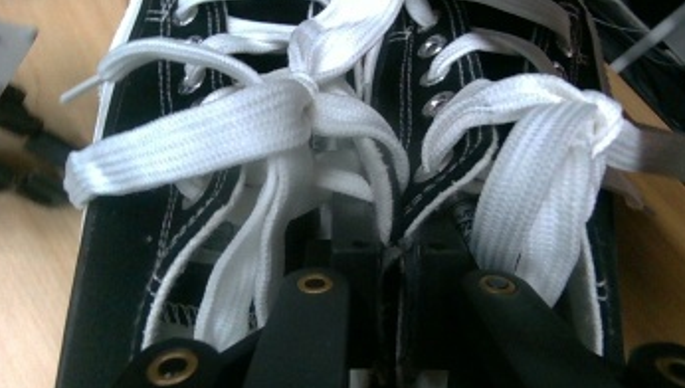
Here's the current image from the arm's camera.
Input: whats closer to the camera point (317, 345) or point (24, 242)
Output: Point (317, 345)
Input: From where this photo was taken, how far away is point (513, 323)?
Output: Around 65 millimetres
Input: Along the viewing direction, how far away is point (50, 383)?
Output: Around 282 millimetres
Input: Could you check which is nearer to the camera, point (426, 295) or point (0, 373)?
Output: Point (426, 295)
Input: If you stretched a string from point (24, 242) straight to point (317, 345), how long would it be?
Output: Around 342 millimetres
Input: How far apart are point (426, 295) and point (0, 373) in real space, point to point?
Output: Around 326 millimetres
